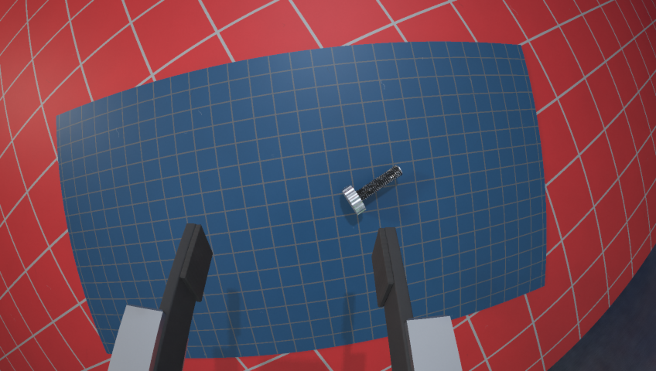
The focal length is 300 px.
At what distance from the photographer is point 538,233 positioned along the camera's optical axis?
0.212 metres

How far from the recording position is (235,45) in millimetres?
191

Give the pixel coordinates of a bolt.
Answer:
(370, 188)

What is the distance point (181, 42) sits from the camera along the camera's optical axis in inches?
7.40

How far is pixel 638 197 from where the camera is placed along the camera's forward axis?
0.225 meters

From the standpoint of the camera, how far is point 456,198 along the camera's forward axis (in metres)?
0.205

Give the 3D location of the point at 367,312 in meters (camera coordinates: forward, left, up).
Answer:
(0.205, -0.028, -0.092)

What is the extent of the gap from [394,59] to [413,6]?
51 millimetres

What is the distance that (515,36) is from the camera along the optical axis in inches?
8.05

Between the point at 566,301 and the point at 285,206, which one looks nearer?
the point at 285,206

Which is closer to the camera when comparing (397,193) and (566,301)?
(397,193)

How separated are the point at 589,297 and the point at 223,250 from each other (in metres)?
0.361

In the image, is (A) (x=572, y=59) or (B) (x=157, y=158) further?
(A) (x=572, y=59)

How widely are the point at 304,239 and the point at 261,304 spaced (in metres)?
0.058

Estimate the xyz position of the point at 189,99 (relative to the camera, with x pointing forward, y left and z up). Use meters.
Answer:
(0.189, 0.095, 0.059)

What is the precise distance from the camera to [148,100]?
0.187 metres

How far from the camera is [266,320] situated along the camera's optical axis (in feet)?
0.656

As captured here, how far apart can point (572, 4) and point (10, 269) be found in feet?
2.159
